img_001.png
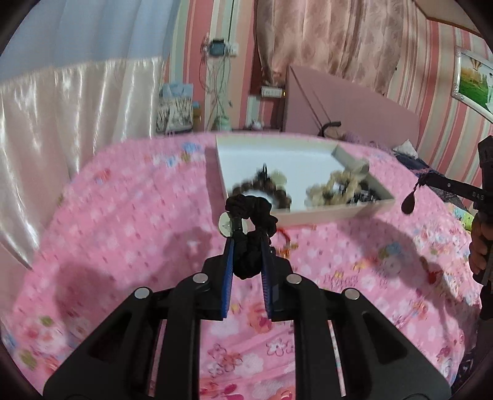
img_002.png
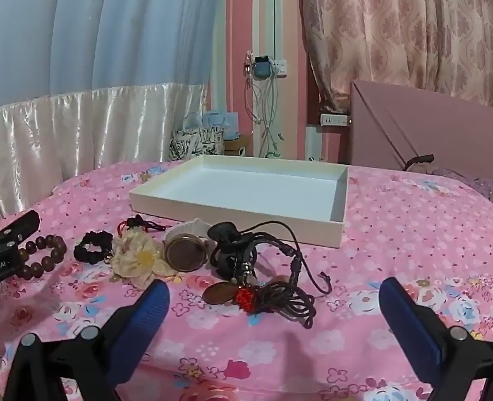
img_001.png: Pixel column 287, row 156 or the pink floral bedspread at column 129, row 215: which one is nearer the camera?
The pink floral bedspread at column 129, row 215.
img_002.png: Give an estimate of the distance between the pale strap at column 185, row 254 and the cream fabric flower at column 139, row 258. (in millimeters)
About 49 mm.
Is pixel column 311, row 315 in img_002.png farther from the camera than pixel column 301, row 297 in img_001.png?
Yes.
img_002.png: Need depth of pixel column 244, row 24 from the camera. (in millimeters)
About 1149 mm.
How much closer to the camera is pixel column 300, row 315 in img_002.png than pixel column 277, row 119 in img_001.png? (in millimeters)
1101 mm.
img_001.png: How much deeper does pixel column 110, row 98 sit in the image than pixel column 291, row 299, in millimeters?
About 313 mm.
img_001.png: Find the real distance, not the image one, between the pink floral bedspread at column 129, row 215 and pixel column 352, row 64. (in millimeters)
About 1697 mm.
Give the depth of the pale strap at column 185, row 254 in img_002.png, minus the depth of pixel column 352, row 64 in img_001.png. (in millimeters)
-805 mm.
